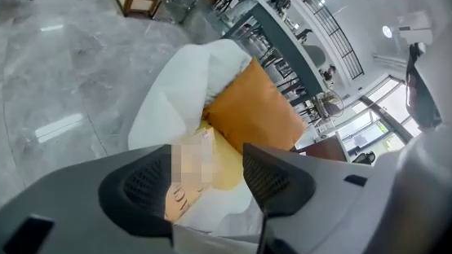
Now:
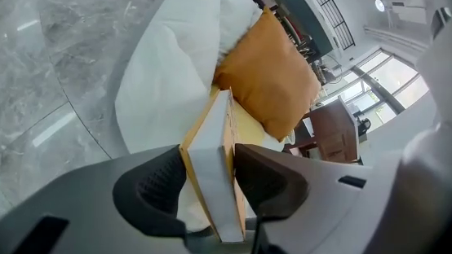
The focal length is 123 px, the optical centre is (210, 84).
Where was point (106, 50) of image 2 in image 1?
[122, 80]
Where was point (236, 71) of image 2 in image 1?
[220, 112]
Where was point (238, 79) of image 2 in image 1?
[222, 119]
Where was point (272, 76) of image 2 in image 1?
[251, 118]
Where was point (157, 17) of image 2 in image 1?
[156, 83]
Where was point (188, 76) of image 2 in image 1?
[170, 123]
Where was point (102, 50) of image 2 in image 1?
[119, 79]
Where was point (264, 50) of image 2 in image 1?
[246, 96]
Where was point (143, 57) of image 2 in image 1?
[144, 112]
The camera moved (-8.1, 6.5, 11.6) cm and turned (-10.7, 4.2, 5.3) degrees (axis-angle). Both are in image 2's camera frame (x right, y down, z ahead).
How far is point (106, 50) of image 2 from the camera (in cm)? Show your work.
Same point in image 1: (122, 80)
Lens distortion: too large to triangulate
Depth by eye ≈ 45.5 cm
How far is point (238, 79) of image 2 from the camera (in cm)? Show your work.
Same point in image 1: (222, 119)
Lens distortion: small
With the camera's turn undone = (222, 119) rotated by (10.7, -4.2, -5.3) degrees = (215, 94)
Shift in x = 215 - 238 = -23 px
Pixels from centre = 215 - 210 = 5 px
Depth = (focal length · move right - pixels from centre · move ahead) / shift = (123 · (-8.1) - 5 · 11.6) / (-23) = (-996.3 - 58) / (-23) = -1054.3 / (-23) = 45.8 cm
